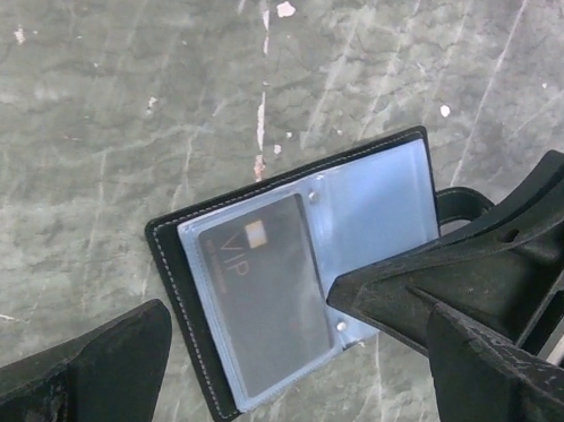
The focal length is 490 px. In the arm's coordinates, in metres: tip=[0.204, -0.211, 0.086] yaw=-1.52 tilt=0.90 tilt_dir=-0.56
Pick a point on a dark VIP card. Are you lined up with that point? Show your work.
Dark VIP card: at (255, 249)
Going straight down, the gripper lands at: (203, 267)
Gap right in the image ≈ 0.024 m
Gap up in the image ≈ 0.005 m
Image right, in the arm's axes = (cos(yaw), sin(yaw)) = (cos(-1.52), sin(-1.52)) = (0.051, -0.999)
Image up, in the arm's axes = (-sin(yaw), cos(yaw)) = (0.999, 0.051)
Move = gap right · image right + gap up · image up = 0.024 · (0.051, -0.999) + 0.005 · (0.999, 0.051) = (0.006, -0.024) m
Goal = tip + move = (0.204, -0.211) + (0.006, -0.024) = (0.210, -0.235) m
Distance to move = √(0.006² + (-0.024)²) = 0.025 m
Lined up (within 0.02 m)? 0.025 ≥ 0.02, so no
